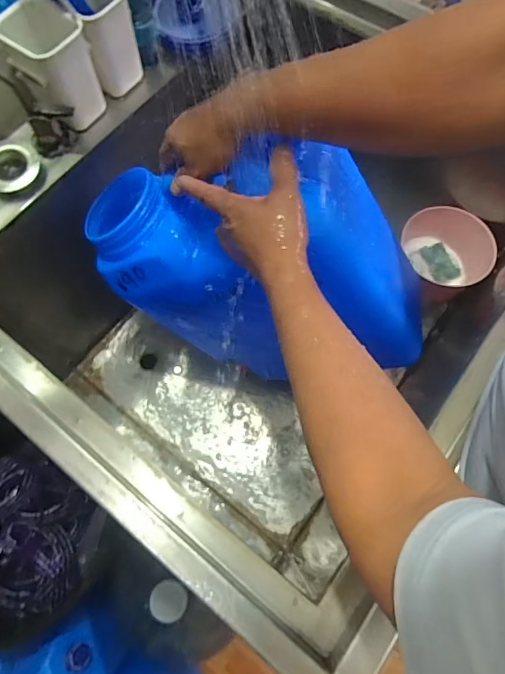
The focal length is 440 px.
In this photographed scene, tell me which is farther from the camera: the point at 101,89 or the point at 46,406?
the point at 101,89

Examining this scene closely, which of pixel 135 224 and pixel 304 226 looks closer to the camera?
pixel 304 226

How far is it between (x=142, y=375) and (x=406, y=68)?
2.225 ft

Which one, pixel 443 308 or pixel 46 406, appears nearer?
pixel 46 406

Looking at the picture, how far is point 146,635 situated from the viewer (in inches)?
32.10

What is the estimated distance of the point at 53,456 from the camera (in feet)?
1.311

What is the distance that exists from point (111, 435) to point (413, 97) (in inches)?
15.35

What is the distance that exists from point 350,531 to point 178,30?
25.85 inches

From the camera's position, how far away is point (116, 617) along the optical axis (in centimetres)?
79.5

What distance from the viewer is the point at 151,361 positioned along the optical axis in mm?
855

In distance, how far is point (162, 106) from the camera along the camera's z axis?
23.57 inches

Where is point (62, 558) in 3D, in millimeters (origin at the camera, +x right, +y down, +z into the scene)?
(-320, 371, 744)

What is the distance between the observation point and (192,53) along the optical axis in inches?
23.88

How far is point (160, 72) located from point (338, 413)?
55.0 centimetres

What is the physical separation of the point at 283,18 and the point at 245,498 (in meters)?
0.768

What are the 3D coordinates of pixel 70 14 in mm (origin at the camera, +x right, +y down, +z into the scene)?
(-192, -341, 453)

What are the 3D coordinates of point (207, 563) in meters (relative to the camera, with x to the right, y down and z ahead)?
(-0.038, 0.187, 0.370)

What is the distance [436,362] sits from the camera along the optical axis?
2.707ft

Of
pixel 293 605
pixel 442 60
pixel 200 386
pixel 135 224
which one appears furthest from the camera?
pixel 200 386

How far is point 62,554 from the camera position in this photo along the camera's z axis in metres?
0.748

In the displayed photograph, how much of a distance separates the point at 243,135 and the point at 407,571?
13.31 inches

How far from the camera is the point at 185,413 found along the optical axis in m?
0.810

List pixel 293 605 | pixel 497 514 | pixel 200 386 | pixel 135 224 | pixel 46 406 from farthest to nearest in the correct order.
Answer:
1. pixel 200 386
2. pixel 135 224
3. pixel 46 406
4. pixel 293 605
5. pixel 497 514
